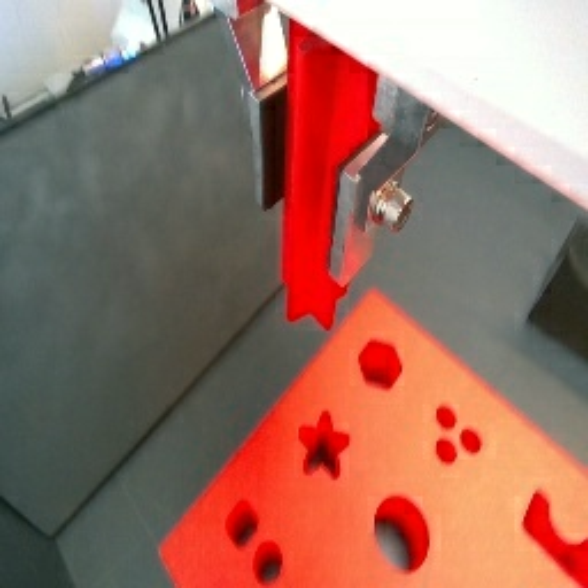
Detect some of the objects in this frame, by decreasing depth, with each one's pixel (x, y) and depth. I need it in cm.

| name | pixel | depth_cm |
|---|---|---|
| black block | [561, 308] | 33.8 |
| red board with holes | [387, 460] | 25.7 |

